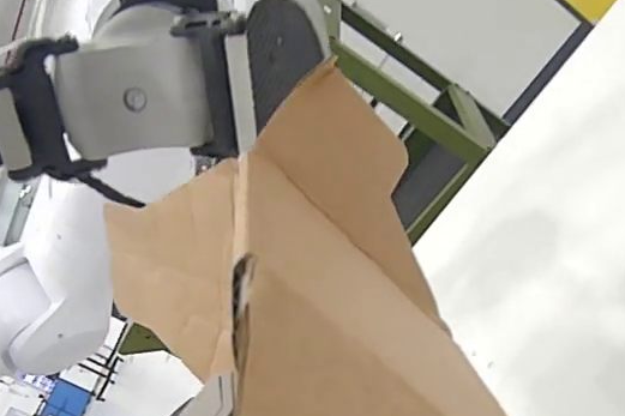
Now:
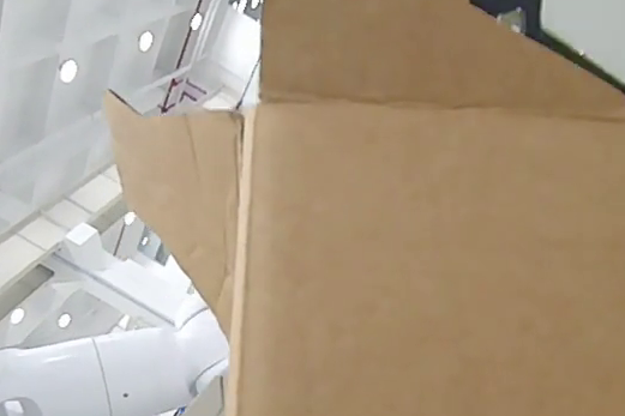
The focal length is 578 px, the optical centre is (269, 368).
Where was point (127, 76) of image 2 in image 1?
out of view
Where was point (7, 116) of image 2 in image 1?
out of view
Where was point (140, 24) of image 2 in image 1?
out of view
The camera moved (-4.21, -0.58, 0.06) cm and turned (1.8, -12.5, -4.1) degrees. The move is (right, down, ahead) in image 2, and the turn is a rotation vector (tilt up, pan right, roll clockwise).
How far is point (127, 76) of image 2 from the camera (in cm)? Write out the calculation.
Same point in image 1: out of view, so can't triangulate
Estimated depth: about 659.6 cm
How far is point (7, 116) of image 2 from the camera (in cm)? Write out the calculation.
Same point in image 1: out of view, so can't triangulate
Estimated depth: about 549.7 cm
